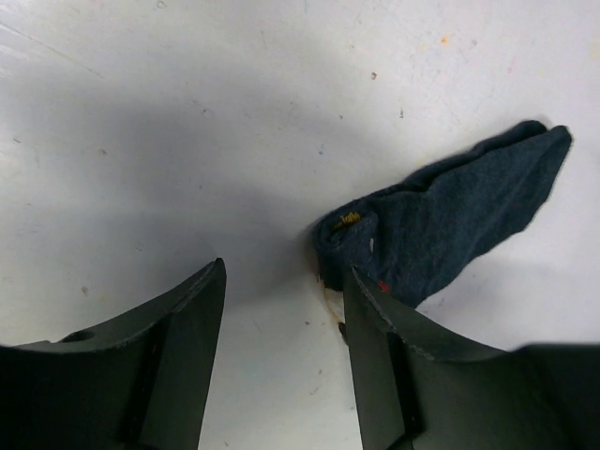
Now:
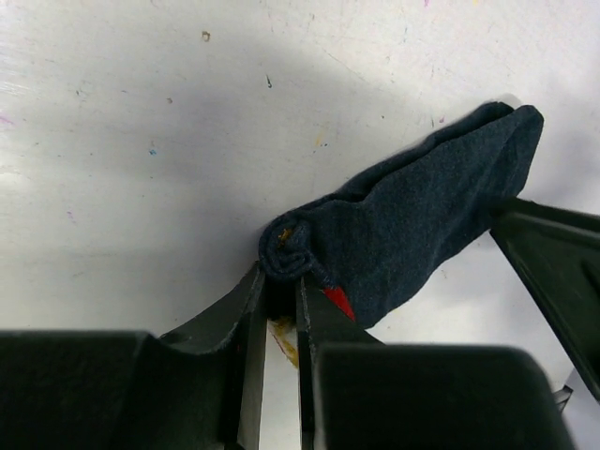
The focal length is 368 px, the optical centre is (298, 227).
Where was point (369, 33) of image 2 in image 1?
[470, 87]
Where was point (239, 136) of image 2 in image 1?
[374, 150]
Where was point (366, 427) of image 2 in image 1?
on the gripper
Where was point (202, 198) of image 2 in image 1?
[339, 192]
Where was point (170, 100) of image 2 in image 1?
[341, 117]
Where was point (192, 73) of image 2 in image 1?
[359, 100]
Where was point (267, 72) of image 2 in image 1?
[402, 106]
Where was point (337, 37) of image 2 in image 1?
[449, 87]
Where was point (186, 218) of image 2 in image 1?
[325, 206]
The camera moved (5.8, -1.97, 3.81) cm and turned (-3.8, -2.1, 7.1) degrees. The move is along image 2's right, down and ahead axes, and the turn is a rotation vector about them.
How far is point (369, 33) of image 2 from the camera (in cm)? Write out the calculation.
In image 1: (470, 87)
Lens distortion: small
Corrected for the turn = (470, 87) rotated by (3.8, 2.1, -7.1) degrees = (471, 33)
Disparity in x = 471 - 369 = 102 px
Pixels from centre = 471 - 298 = 173 px
Depth = (focal length * move right - pixels from centre * move ahead) / disparity = (368 * 5.8 - 173 * 3.81) / 102 = (2134.4 - 659.13) / 102 = 1475.27 / 102 = 14.5 cm
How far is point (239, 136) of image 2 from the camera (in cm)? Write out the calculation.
In image 1: (374, 150)
Lens distortion: small
Corrected for the turn = (374, 150) rotated by (3.8, 2.1, -7.1) degrees = (378, 114)
Disparity in x = 378 - 239 = 139 px
Pixels from centre = 378 - 298 = 80 px
Depth = (focal length * move right - pixels from centre * move ahead) / disparity = (368 * 5.8 - 80 * 3.81) / 139 = (2134.4 - 304.8) / 139 = 1829.6 / 139 = 13.2 cm
